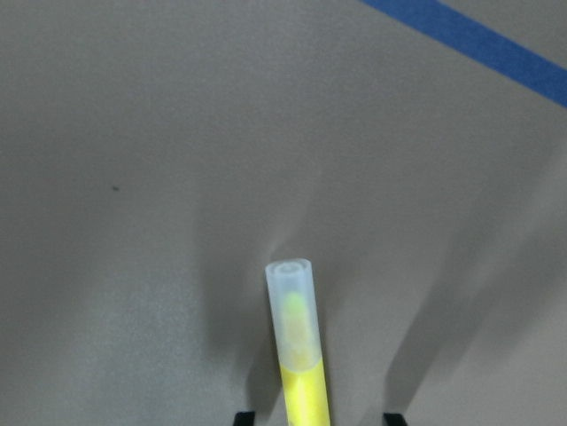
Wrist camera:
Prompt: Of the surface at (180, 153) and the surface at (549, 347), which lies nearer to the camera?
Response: The surface at (180, 153)

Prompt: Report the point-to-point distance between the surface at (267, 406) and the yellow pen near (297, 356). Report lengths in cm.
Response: 3.4 centimeters

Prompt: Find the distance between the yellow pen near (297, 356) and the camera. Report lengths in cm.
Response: 14.2 centimeters

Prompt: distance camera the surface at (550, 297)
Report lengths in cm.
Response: 15.3 centimeters

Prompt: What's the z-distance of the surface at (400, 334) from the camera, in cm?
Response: 15.4 centimeters

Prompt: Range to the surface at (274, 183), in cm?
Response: 13.9 centimeters

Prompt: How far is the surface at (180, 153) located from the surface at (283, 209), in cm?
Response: 3.9 centimeters

